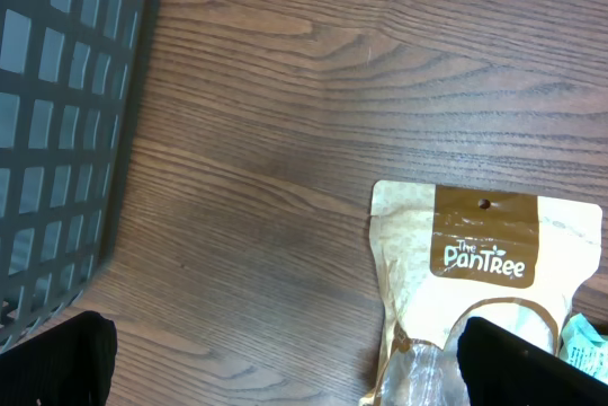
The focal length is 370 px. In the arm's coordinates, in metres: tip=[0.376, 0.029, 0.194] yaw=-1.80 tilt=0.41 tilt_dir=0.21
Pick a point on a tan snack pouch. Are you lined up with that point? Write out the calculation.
Tan snack pouch: pixel (484, 259)
Going straight down, the gripper lands at: (327, 226)
Offset right in the picture ≈ 0.108 m
Offset up in the picture ≈ -0.015 m
Picture right, in the arm's axes = (cos(yaw), sin(yaw)) = (cos(-1.80), sin(-1.80)) = (-0.227, -0.974)
Picture up, in the arm's axes = (-sin(yaw), cos(yaw)) = (0.974, -0.227)
Move = offset right * picture right + offset up * picture up = 0.108 * (-0.227, -0.974) + (-0.015) * (0.974, -0.227) = (-0.039, -0.102) m
New position = tip + move = (0.376, 0.029) + (-0.039, -0.102) = (0.337, -0.073) m
Length of the move = sqrt((-0.039)^2 + (-0.102)^2) = 0.109 m
Lined up (within 0.02 m)? 0.109 >= 0.02, so no
